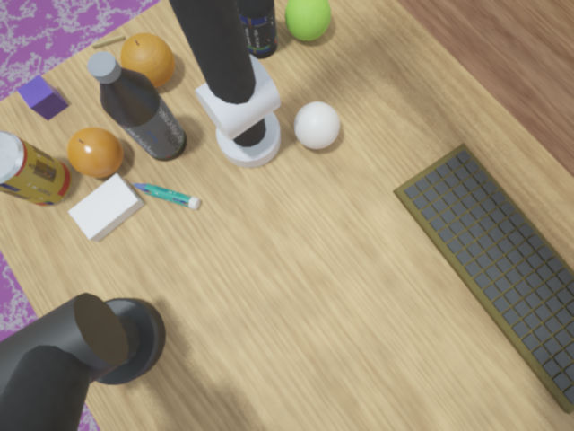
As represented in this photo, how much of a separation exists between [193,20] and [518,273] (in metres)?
0.502

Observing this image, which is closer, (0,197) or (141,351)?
(141,351)

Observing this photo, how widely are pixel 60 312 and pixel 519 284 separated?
54.8 centimetres

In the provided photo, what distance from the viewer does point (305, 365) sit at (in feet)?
1.621

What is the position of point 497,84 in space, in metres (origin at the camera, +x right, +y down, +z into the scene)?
(0.400, -0.248, 0.695)

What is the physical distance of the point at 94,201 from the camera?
53.1 centimetres

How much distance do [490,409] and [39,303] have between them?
0.632m

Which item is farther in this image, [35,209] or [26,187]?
[35,209]

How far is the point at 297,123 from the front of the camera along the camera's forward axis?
520 millimetres

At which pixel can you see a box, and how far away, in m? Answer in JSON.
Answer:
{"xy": [106, 207], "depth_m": 0.528}

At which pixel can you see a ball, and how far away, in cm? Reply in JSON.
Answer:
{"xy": [317, 125], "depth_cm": 50.4}

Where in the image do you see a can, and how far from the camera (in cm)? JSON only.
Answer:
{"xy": [31, 172], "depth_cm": 47.8}

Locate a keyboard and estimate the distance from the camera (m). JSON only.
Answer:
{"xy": [500, 263], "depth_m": 0.500}

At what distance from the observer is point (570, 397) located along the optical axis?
0.460 meters

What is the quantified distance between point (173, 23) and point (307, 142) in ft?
1.081

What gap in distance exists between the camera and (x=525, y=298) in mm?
489

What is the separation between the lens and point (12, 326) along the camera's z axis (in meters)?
1.428

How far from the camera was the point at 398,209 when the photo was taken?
53.9 cm

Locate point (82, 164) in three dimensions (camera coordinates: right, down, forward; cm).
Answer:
(-28.5, -7.0, 50.9)

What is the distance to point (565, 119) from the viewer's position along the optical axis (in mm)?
621

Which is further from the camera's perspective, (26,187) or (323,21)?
(323,21)
